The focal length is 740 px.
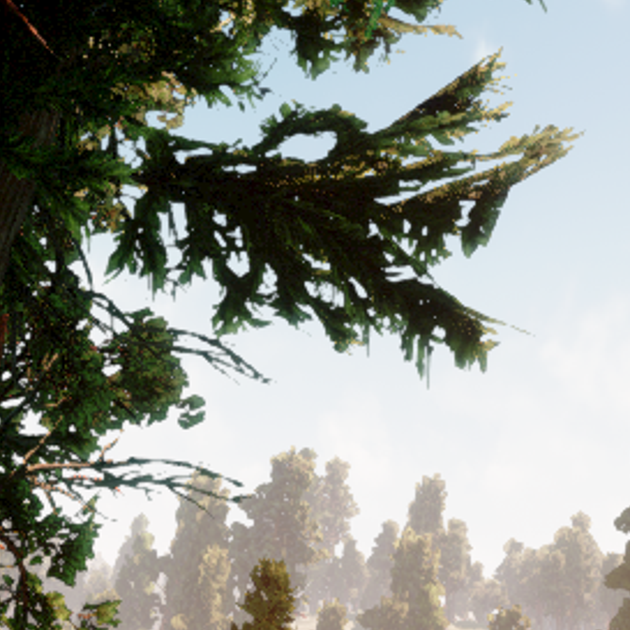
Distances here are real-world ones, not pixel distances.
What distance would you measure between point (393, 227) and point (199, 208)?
171 inches

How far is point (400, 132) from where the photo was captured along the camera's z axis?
13.2 metres

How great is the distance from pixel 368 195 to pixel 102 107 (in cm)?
684

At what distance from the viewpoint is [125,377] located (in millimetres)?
17930

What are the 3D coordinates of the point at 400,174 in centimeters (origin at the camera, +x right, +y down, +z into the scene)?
(146, -264, 1525)

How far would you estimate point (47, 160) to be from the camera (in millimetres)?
10992

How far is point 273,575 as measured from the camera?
4530cm

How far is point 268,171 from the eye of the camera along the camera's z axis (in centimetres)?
1484

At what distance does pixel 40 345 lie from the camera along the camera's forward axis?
1811 cm

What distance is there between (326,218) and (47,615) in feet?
34.9

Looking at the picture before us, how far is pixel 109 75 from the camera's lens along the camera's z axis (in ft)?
34.8

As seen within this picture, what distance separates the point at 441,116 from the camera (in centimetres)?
1241

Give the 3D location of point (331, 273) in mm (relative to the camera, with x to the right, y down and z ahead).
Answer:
(179, -819, 16416)

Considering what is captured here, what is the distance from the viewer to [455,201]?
17621mm

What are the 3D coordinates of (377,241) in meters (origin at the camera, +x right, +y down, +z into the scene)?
(1.10, -1.44, 16.05)
